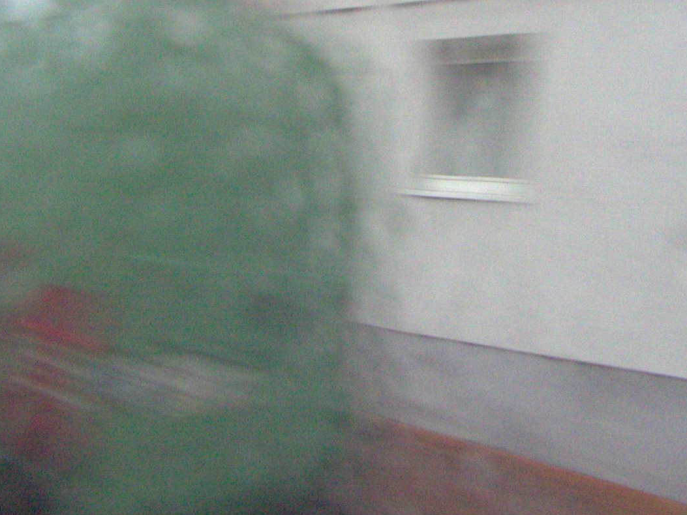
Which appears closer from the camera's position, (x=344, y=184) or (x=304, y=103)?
(x=304, y=103)

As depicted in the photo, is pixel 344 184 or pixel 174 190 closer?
pixel 174 190

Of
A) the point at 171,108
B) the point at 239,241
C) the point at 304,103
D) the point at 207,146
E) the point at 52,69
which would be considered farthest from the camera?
the point at 304,103

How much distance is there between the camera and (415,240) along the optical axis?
5.37 m

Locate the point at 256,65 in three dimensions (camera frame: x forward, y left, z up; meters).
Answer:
(2.38, 0.33, 0.69)

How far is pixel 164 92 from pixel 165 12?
248 mm

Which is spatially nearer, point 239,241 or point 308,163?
point 239,241

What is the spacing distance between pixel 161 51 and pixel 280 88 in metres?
0.60

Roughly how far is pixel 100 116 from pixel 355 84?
1.54 m

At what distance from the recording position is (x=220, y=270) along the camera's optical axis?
226 centimetres

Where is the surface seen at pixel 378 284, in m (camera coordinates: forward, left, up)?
(3.16, -0.17, -0.13)

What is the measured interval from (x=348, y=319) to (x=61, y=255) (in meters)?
1.52

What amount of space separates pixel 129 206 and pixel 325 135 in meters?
1.14

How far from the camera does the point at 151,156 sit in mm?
1994

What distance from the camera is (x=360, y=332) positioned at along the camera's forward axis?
3.10 m

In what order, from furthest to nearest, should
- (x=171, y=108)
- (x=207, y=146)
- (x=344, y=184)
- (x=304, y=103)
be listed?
(x=344, y=184) → (x=304, y=103) → (x=207, y=146) → (x=171, y=108)

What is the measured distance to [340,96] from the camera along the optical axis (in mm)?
2912

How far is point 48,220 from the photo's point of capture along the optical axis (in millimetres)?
1720

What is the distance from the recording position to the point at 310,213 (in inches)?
106

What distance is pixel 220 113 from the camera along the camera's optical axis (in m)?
2.26

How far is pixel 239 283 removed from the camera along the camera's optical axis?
7.47 ft

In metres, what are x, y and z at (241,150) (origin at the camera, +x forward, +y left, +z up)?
(2.34, 0.38, 0.38)

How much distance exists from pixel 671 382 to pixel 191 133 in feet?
12.3
